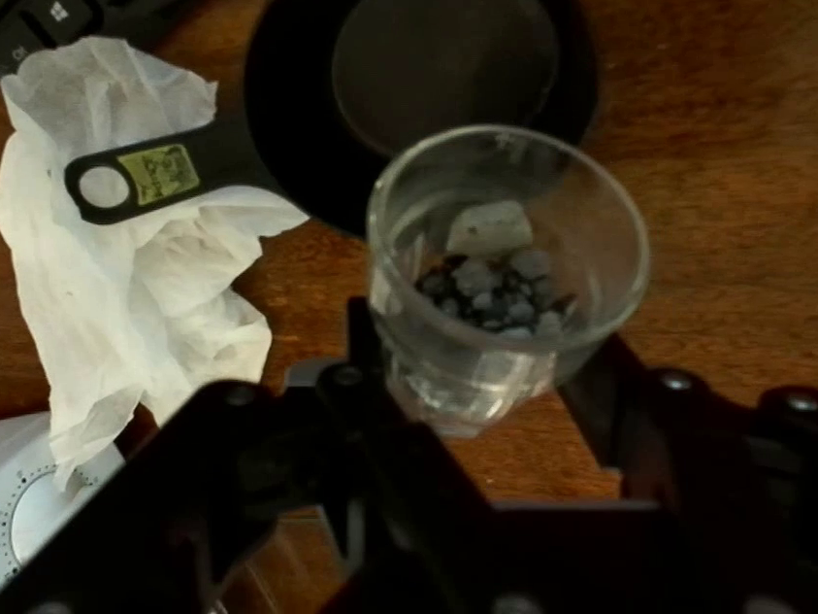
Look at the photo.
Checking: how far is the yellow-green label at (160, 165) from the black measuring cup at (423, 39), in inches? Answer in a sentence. Between the yellow-green label at (160, 165) and the black measuring cup at (423, 39), the distance is 3.3 in.
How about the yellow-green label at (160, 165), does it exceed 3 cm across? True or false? false
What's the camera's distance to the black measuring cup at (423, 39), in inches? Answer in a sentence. From the viewpoint of this photo, the black measuring cup at (423, 39) is 7.8 in away.
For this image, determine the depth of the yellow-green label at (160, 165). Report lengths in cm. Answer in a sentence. From the lens, the yellow-green label at (160, 165) is about 20.6 cm away.
